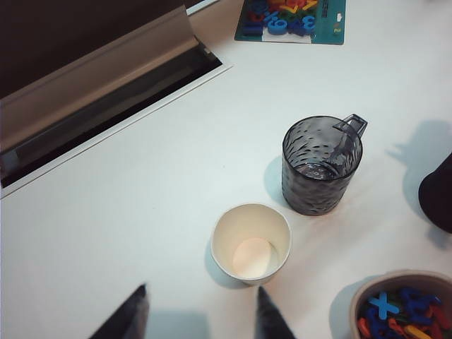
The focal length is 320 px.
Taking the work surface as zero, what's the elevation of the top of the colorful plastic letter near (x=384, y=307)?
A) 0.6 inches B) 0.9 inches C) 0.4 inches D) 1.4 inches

D) 1.4 inches

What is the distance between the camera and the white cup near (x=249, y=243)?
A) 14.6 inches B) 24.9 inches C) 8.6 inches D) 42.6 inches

A) 14.6 inches

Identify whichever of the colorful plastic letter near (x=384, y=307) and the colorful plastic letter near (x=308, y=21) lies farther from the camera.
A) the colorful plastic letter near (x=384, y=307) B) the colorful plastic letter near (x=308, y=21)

B) the colorful plastic letter near (x=308, y=21)

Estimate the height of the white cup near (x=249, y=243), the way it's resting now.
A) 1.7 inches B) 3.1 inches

B) 3.1 inches

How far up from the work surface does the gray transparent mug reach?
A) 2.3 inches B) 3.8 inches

B) 3.8 inches

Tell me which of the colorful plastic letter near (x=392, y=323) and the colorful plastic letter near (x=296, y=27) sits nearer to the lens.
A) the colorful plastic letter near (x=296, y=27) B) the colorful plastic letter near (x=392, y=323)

B) the colorful plastic letter near (x=392, y=323)

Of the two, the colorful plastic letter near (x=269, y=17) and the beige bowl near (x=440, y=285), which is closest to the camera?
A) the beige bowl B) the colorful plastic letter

A) the beige bowl

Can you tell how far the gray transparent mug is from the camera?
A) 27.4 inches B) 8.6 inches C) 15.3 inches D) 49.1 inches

C) 15.3 inches

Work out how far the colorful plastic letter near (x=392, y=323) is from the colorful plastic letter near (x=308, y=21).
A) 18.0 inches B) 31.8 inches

A) 18.0 inches

